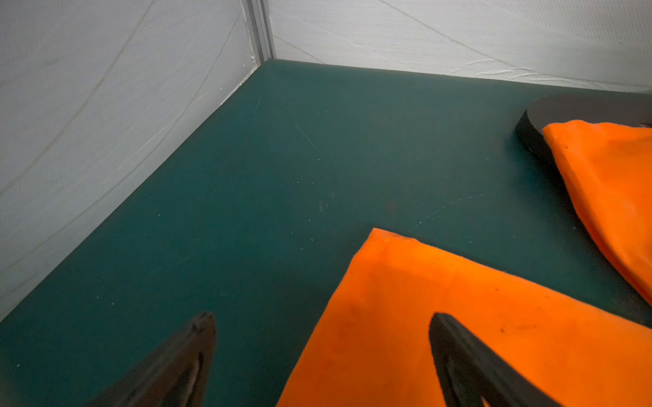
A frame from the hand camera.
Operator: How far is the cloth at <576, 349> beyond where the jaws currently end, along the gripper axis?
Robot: Looks like 18 mm.
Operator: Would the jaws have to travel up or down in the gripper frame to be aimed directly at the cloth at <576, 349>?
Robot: Move down.
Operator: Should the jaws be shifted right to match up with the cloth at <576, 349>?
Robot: Yes.
